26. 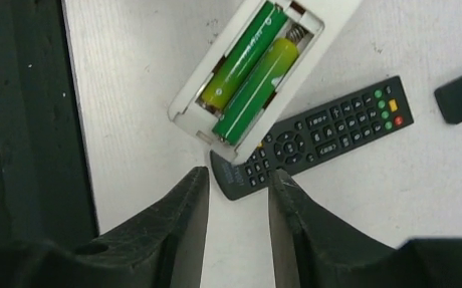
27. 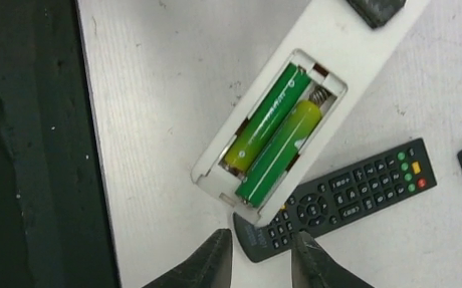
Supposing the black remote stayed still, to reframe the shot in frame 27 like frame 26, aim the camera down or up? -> down
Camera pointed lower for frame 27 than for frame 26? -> no
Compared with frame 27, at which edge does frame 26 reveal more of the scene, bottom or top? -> bottom
